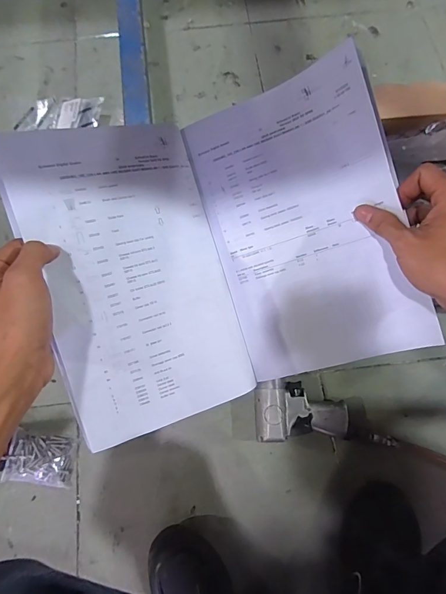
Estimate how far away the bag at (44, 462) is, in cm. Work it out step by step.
Opposite edges: (2, 458), (74, 468)
True span ≈ 11.2 cm
Span in pixels = √((74 − 2)² + (468 − 458)²) = 73 px
Focal length ≈ 370 px
Distance from the camera = focal length × true span / span in pixels = 370 × 11.2 / 73 = 56.8 cm
